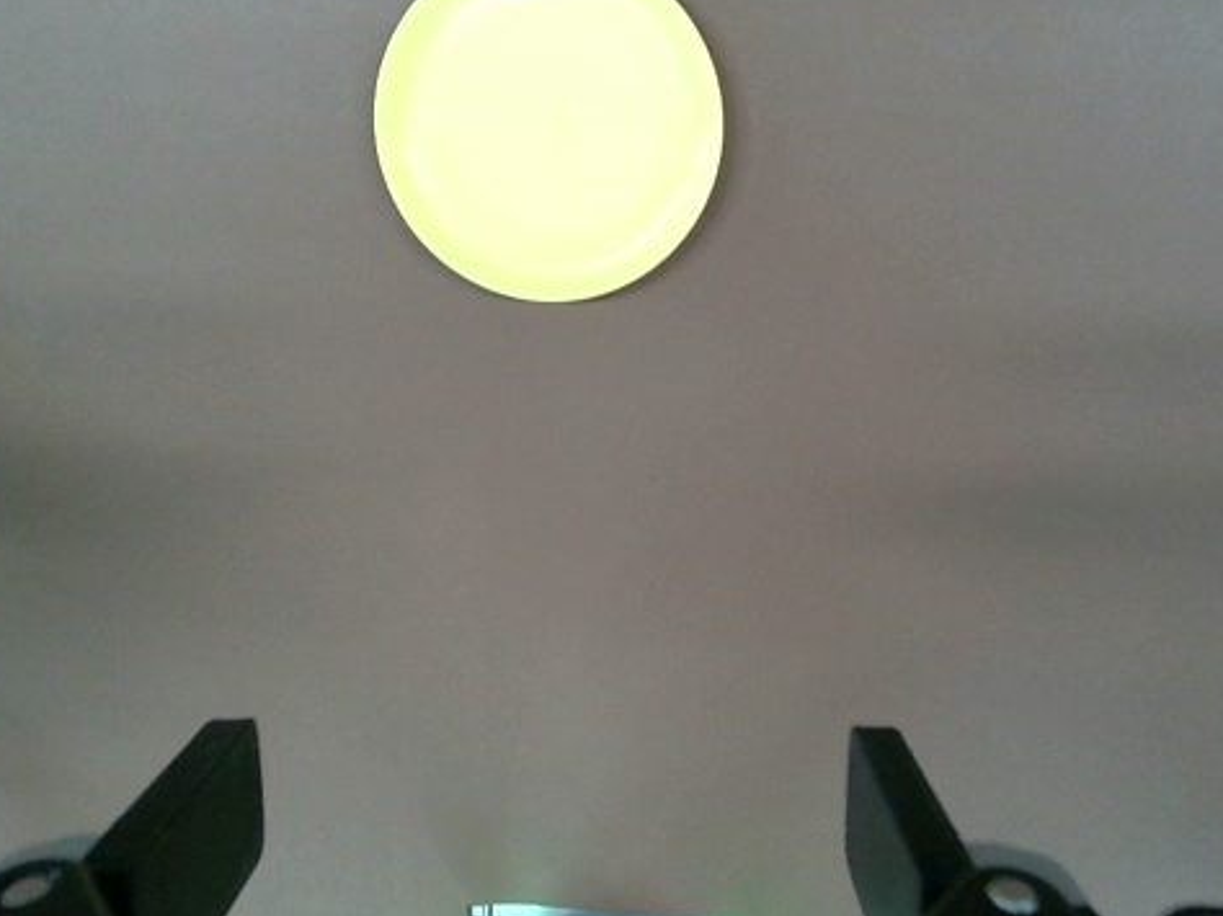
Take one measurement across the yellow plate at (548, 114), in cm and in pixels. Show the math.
Real size ≈ 18.5 cm
Edge pixels: (375, 121), (721, 121)
Size in pixels = 721 - 375 = 346 px
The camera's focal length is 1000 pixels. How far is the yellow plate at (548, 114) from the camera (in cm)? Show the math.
Depth = focal length × real size / size in pixels = 1000 × 18.5 / 346 = 53.5 cm
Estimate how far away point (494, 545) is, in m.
0.616
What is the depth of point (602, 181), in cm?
54.4
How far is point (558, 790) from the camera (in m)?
0.663
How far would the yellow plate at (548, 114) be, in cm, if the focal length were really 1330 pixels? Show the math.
Depth = focal length × real size / size in pixels = 1330 × 18.5 / 346 = 71.1 cm
